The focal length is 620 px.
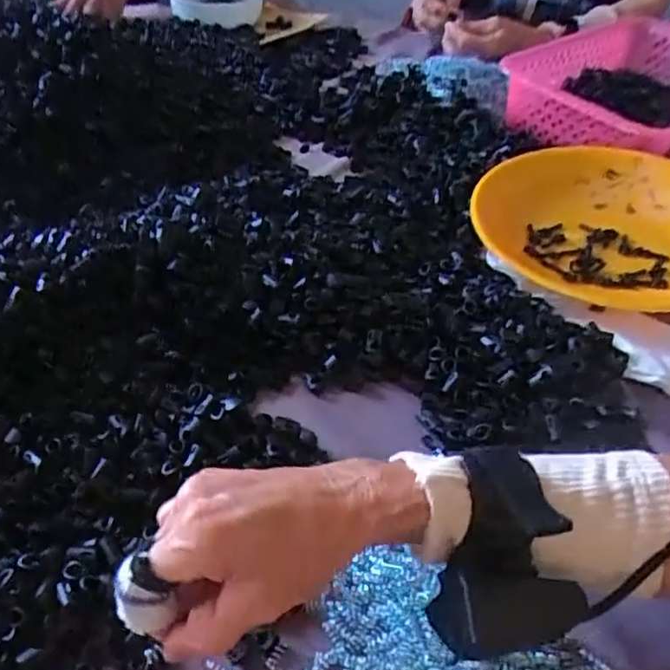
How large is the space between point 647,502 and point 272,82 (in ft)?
2.42

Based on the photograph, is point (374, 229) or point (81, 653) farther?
point (374, 229)

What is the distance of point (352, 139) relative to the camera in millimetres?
783

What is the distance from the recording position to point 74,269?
0.47 metres

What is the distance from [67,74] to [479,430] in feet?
1.86

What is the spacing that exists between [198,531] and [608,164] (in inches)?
24.94

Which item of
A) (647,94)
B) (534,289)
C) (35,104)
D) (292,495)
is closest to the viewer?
(292,495)

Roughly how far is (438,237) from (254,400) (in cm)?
25.9

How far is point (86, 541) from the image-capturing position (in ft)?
1.16

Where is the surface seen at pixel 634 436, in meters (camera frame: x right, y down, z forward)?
(0.207, 0.073, 0.466)

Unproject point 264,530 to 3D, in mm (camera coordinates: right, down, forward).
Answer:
(-30, 82, 253)

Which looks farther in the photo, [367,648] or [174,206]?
[174,206]

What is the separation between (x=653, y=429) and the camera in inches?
18.68

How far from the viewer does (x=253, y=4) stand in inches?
41.73

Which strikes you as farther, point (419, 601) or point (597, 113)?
point (597, 113)

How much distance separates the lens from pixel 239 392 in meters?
0.48

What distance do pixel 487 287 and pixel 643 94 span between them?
0.43 m

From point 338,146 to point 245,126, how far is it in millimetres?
116

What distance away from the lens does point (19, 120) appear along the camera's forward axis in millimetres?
627

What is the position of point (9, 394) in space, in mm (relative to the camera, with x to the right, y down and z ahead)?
(-221, 41, 396)

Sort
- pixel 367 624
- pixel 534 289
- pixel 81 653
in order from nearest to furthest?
pixel 81 653
pixel 367 624
pixel 534 289

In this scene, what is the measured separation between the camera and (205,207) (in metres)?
0.56

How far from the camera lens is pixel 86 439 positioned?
15.79 inches
